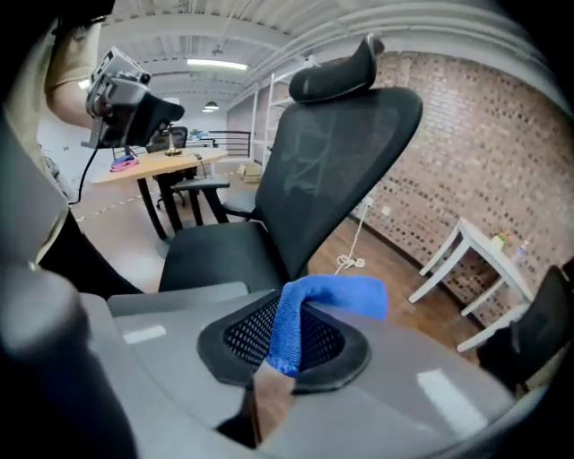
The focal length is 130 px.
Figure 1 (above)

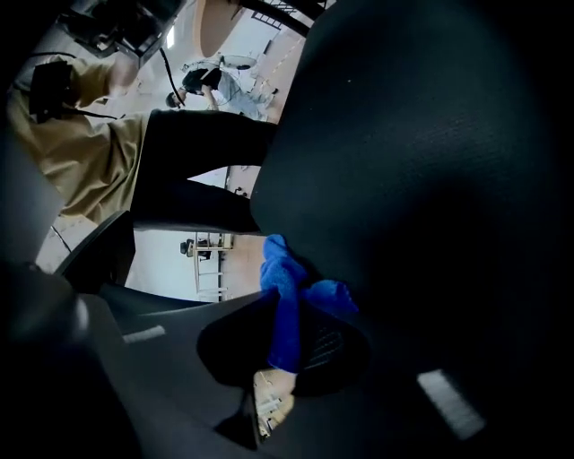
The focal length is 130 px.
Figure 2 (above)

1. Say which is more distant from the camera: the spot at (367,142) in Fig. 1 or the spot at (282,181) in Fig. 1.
The spot at (282,181) in Fig. 1
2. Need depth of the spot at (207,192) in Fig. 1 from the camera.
54.2 centimetres
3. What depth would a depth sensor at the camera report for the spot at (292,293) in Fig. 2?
9.6 centimetres
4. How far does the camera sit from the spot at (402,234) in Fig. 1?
128.1 centimetres
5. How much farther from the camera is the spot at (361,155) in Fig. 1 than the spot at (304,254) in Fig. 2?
5.6 centimetres
